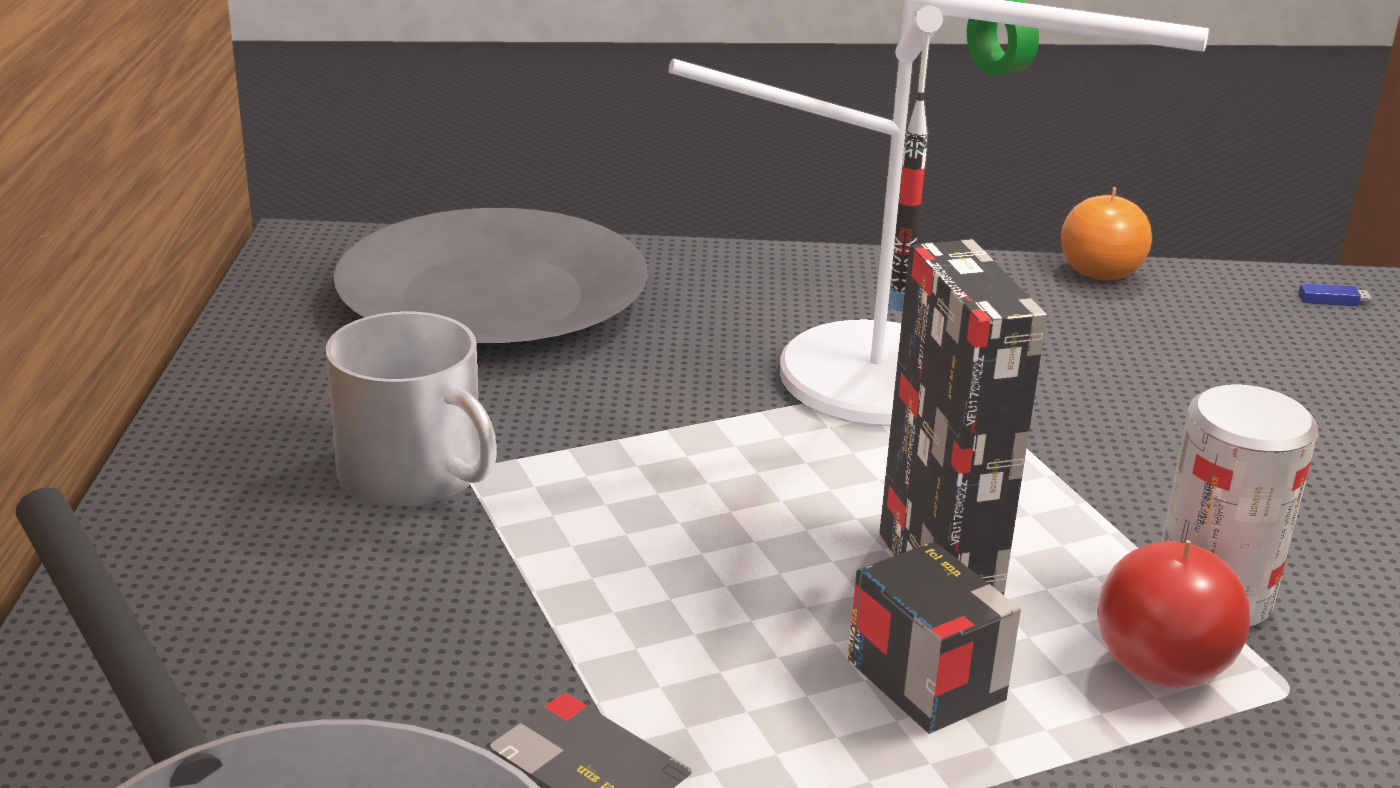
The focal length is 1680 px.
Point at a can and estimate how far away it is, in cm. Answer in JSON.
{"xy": [1242, 483], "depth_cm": 86.7}
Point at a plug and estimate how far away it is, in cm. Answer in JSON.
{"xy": [1332, 294], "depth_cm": 127.2}
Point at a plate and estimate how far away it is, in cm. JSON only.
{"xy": [495, 272], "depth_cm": 126.8}
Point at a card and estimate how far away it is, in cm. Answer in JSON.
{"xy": [586, 751], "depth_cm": 81.5}
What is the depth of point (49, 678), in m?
0.85
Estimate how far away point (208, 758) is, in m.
0.64
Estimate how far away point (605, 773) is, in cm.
80.2
